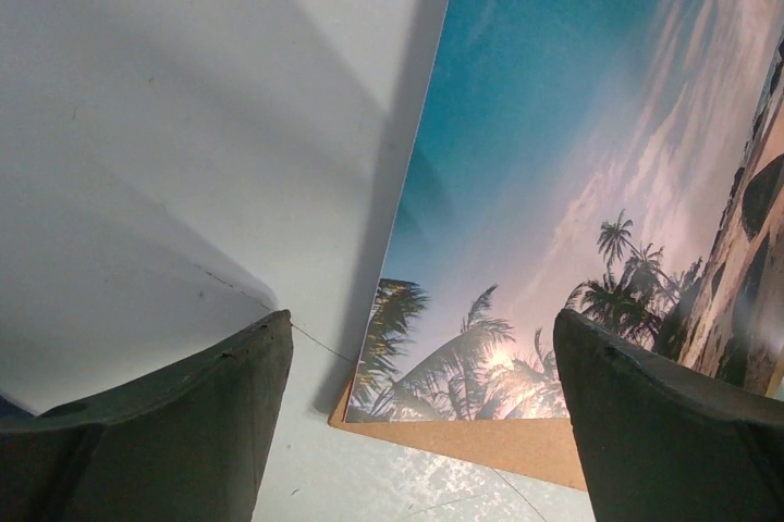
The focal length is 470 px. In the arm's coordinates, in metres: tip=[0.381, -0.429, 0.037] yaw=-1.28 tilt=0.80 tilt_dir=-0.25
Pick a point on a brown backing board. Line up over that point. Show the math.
Brown backing board: at (526, 446)
Where the gripper would land: (392, 303)
Error right in the picture ≈ 0.067 m
Error up in the picture ≈ -0.080 m
Picture right, in the arm's axes = (cos(yaw), sin(yaw)) = (cos(-1.28), sin(-1.28)) = (0.287, -0.958)
Picture up, in the arm's axes = (-sin(yaw), cos(yaw)) = (0.958, 0.287)
Move = error right × picture right + error up × picture up = 0.067 × (0.287, -0.958) + (-0.080) × (0.958, 0.287) = (-0.057, -0.087) m
New position = tip + move = (0.381, -0.429) + (-0.057, -0.087) = (0.324, -0.516) m
Distance to move = √((-0.057)² + (-0.087)²) = 0.104 m
Lined up already (within 0.02 m)? 0.104 ≥ 0.02, so no
